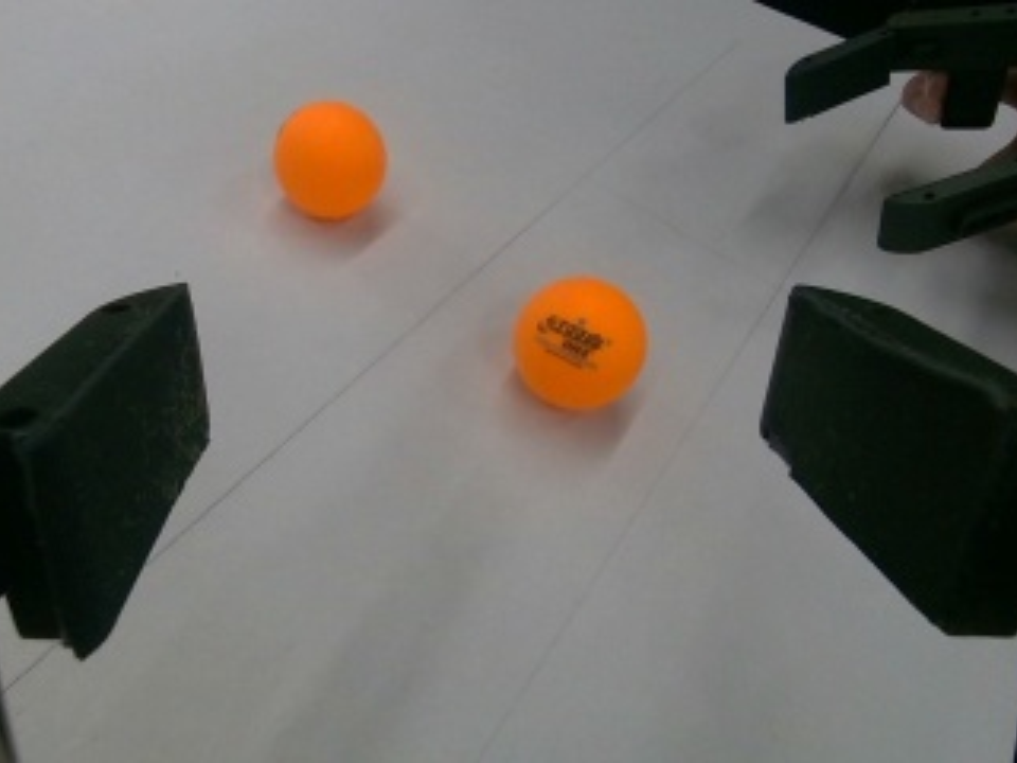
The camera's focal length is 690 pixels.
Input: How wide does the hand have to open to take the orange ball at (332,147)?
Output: about 3.8 cm
